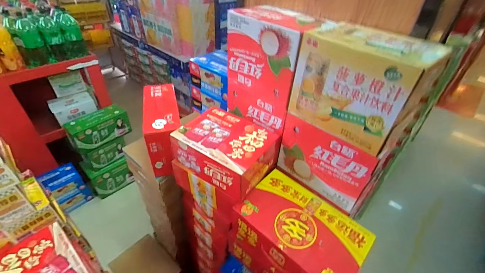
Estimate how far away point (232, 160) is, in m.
0.712
